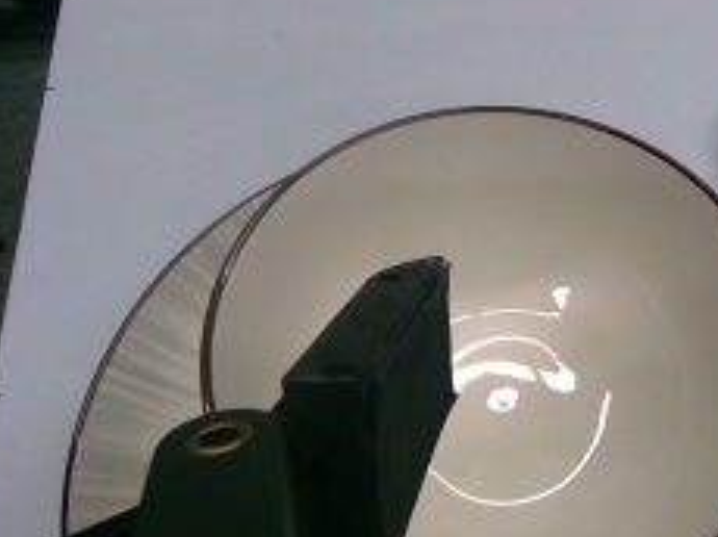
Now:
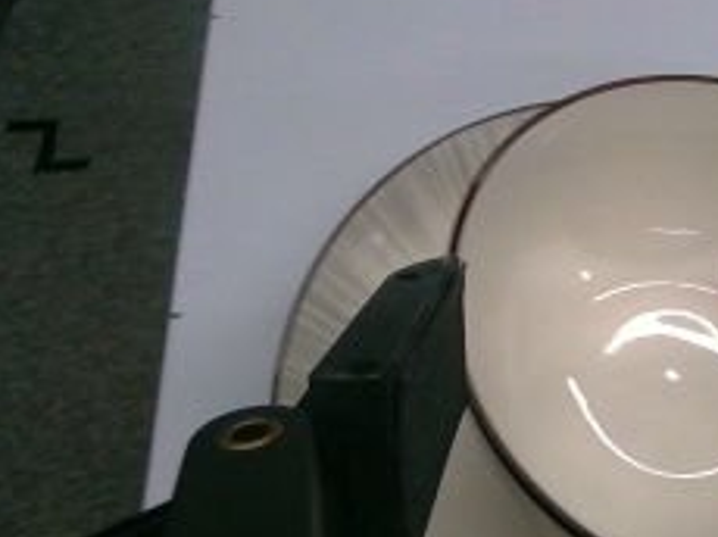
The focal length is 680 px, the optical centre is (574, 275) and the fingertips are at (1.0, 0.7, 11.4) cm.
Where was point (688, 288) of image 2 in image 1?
[515, 313]
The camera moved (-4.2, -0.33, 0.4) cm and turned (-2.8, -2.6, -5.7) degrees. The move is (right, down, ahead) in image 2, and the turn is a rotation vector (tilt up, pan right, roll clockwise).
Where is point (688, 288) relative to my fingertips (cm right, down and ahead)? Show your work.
Same point in image 1: (515, 313)
Lens distortion: small
Without the rotation = (515, 313) rotated by (2.8, 2.6, 5.7) degrees = (544, 275)
Parallax in x = 544 − 688 = -144 px
Pixels from centre = 544 − 574 = -30 px
Depth = (focal length × move right − pixels from centre × move ahead) / parallax = (680 × (-4.2) − (-30) × 0.4) / (-144) = (-2856 − (-12)) / (-144) = -2844 / (-144) = 19.8 cm
Right of the camera = (x − centre x) × depth / focal length = (688 − 574) × 19.8 / 680 = 3.3 cm
Down from the camera = (y − centre y) × depth / focal length = (288 − 275) × 19.8 / 680 = 0.4 cm
From the fingertips = (right, down, depth) − fingertips = (3.3, 0.4, 19.8) − (1.0, 0.7, 11.4) = (2.3, -0.3, 8.4) cm
Between the fingers? no
